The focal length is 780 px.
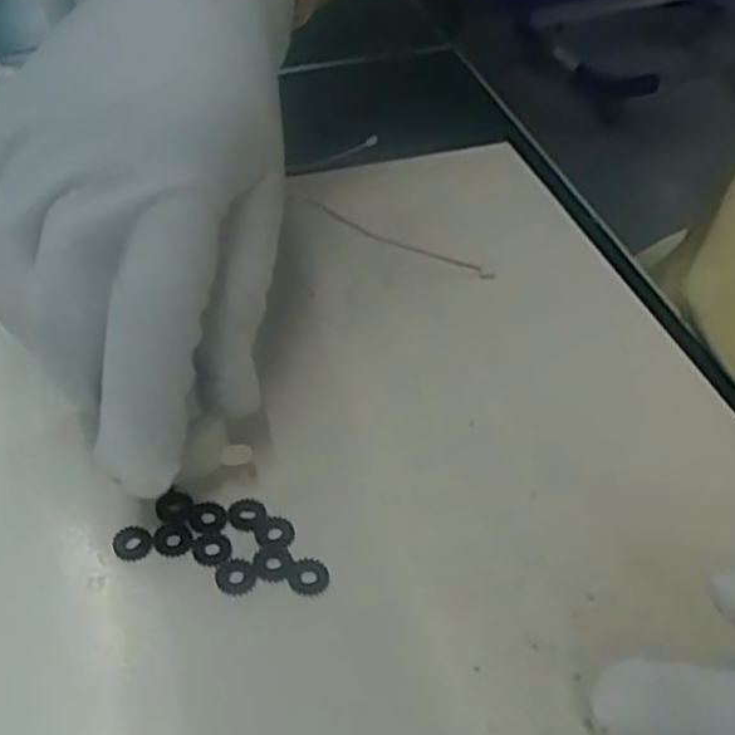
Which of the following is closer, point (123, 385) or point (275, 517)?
point (123, 385)

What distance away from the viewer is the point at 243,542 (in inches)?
8.15

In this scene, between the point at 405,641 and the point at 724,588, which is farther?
the point at 405,641

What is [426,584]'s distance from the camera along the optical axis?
0.667ft

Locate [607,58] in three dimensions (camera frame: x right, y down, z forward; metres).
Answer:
(0.522, -0.673, 2.185)

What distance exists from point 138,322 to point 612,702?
140 mm

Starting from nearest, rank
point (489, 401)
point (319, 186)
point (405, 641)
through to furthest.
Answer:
point (405, 641), point (489, 401), point (319, 186)

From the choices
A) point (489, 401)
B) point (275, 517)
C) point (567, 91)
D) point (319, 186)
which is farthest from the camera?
point (567, 91)

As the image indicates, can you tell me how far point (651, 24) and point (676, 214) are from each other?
0.510 m

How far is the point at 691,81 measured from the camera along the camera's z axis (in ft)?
6.473

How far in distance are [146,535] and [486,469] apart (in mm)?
99

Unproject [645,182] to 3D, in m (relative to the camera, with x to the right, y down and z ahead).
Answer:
(0.559, -0.352, 1.938)

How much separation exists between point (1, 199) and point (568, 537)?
0.568ft

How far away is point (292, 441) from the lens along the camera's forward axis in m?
0.239

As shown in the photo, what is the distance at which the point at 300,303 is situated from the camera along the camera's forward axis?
289mm

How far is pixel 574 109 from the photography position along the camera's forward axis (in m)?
1.934

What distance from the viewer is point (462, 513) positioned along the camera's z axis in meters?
0.222

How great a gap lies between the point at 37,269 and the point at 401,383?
4.77 inches

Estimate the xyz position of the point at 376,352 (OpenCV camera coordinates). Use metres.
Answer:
(0.001, -0.002, 0.275)

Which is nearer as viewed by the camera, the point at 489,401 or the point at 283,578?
the point at 283,578

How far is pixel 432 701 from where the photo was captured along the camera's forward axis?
0.583ft

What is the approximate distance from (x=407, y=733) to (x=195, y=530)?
0.079 meters

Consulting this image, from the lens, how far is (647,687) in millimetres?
167
